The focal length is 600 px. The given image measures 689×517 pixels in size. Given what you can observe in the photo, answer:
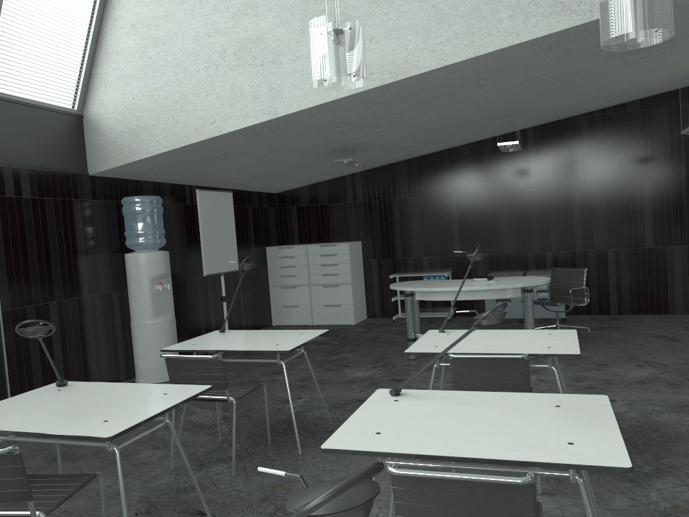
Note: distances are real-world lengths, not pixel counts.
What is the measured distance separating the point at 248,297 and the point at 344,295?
1.33 metres

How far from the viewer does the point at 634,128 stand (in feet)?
25.1

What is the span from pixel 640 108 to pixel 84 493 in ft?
24.6

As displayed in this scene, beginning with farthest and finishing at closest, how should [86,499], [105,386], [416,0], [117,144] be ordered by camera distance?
[117,144], [416,0], [86,499], [105,386]

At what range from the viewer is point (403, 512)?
1679mm

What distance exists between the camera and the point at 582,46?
468 centimetres

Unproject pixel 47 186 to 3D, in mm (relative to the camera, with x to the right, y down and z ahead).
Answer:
(-2504, -610, 5030)

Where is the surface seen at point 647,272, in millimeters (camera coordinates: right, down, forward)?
(3913, 178, 7702)

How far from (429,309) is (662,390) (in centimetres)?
436

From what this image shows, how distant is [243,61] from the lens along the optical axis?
4.96 metres

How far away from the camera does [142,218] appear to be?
560 cm

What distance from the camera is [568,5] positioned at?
4.16m

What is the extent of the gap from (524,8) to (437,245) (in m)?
4.59

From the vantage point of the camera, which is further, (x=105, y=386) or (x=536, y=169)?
(x=536, y=169)

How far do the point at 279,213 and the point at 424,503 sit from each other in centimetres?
788

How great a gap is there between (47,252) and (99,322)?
857 mm

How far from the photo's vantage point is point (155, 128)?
5.24 meters

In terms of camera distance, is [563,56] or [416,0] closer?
[416,0]

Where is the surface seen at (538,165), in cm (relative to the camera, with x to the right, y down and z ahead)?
(262, -125, 805)

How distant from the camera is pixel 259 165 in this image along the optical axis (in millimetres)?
6738

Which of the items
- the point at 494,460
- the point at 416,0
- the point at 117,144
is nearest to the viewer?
the point at 494,460

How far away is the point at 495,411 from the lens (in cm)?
214

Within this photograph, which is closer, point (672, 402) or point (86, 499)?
point (86, 499)
